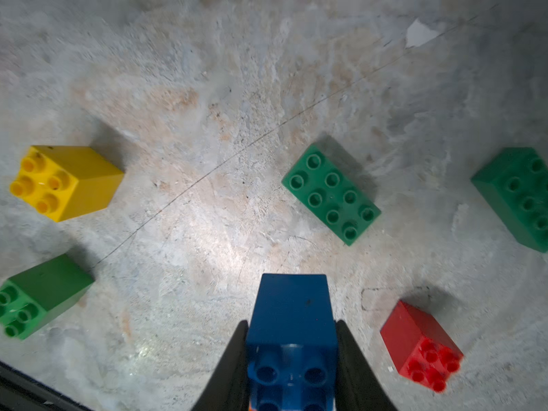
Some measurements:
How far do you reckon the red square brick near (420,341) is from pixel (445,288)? I'd say 0.055 metres.
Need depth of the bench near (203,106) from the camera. 0.166 metres.
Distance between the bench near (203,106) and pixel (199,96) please Roughly 0.007 metres.
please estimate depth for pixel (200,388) 0.217 metres or so.
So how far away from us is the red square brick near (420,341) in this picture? Looks like 0.150 metres.
